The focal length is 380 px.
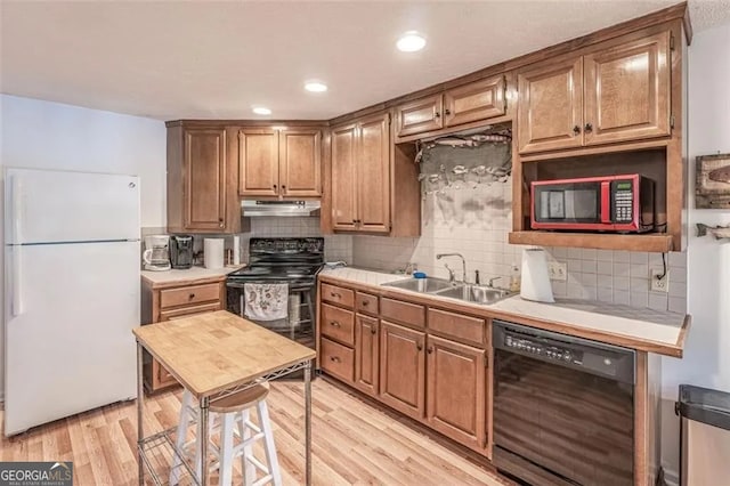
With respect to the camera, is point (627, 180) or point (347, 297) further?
point (347, 297)

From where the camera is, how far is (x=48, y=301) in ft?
7.95

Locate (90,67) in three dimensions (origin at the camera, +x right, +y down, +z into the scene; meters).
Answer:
(-1.62, -1.03, 2.21)

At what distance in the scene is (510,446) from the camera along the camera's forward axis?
1.95 m

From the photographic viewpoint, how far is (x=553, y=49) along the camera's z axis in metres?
1.92

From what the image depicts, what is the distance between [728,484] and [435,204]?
86.5 inches

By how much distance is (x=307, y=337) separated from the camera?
10.2 ft

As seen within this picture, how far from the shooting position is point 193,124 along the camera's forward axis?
3.35 m

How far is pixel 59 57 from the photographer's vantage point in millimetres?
2070

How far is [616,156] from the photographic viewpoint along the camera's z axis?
2.00m

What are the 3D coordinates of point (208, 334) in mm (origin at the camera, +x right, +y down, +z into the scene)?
(-757, 443, 1812)

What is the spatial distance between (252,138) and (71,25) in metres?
1.67

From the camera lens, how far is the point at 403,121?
9.04 feet

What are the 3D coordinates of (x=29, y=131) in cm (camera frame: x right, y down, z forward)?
(-251, -83, 280)

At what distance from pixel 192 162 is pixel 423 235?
2145 millimetres

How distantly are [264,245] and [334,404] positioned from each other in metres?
1.65

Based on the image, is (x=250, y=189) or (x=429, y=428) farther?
(x=250, y=189)

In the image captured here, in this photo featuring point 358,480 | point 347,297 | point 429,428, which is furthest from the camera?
point 347,297

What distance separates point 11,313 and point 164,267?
108cm

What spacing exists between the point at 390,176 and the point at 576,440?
2007mm

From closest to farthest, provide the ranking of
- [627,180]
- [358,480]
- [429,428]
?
[627,180], [358,480], [429,428]

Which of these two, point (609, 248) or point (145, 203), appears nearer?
point (609, 248)

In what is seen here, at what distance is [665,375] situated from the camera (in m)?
1.92
